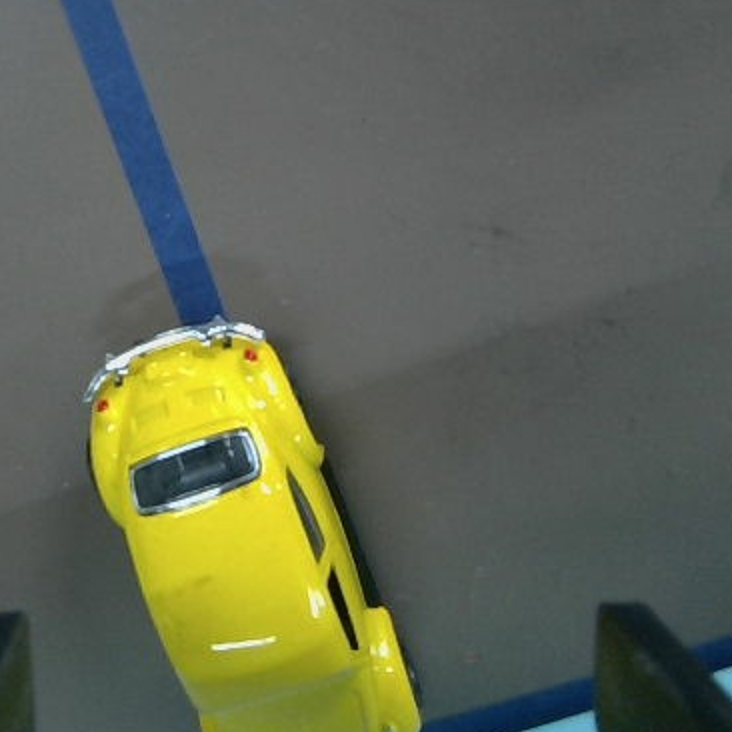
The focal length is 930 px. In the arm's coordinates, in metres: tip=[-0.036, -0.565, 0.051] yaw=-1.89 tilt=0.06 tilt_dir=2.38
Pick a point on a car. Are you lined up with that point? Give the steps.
Car: at (245, 565)
Going straight down, the gripper lands at: (301, 574)
Offset right in the picture ≈ -0.011 m
Offset up in the picture ≈ 0.003 m
Picture right, in the arm's axes = (cos(yaw), sin(yaw)) = (cos(-1.89), sin(-1.89)) = (-0.314, -0.949)
Picture up, in the arm's axes = (-sin(yaw), cos(yaw)) = (0.949, -0.314)
Move = offset right × picture right + offset up × picture up = -0.011 × (-0.314, -0.949) + 0.003 × (0.949, -0.314) = (0.006, 0.009) m
Goal = tip + move = (-0.036, -0.565) + (0.006, 0.009) = (-0.030, -0.556) m
Distance to move = √(0.006² + 0.009²) = 0.011 m
Lined up (within 0.02 m)? 0.011 < 0.02, so yes
